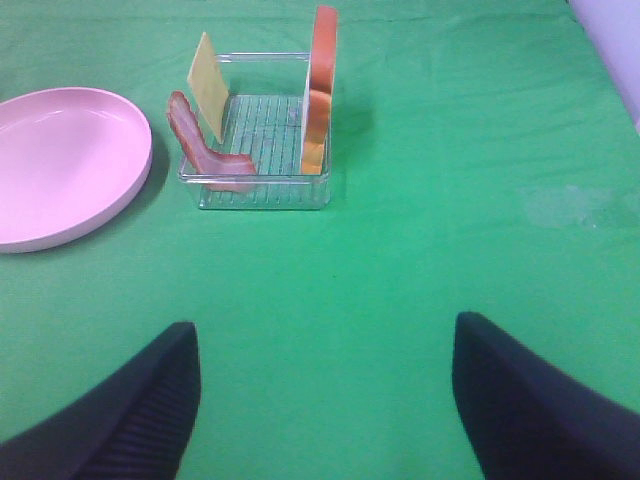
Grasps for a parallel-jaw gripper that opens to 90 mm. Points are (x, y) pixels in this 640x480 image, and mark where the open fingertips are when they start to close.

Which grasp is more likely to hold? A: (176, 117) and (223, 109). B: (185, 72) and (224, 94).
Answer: B

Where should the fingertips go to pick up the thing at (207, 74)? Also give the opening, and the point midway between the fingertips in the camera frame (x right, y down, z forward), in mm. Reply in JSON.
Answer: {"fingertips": [[184, 85], [225, 76]], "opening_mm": 42, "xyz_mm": [-117, -144, 509]}

